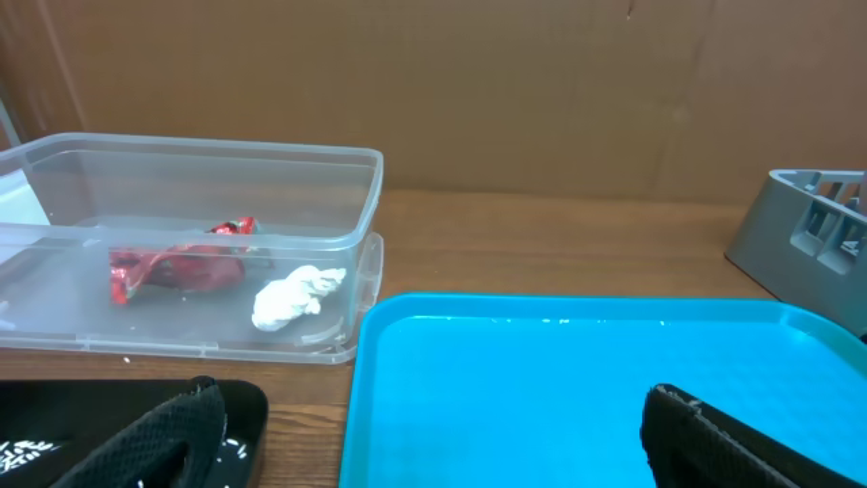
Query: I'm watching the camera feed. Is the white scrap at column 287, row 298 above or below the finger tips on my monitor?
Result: above
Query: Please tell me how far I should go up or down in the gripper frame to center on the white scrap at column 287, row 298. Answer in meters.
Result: 0.098 m down
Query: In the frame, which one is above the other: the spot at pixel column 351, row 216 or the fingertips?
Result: the spot at pixel column 351, row 216
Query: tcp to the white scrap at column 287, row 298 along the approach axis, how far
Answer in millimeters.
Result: 190 mm
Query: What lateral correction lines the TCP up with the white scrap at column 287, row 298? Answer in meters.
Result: 0.103 m left
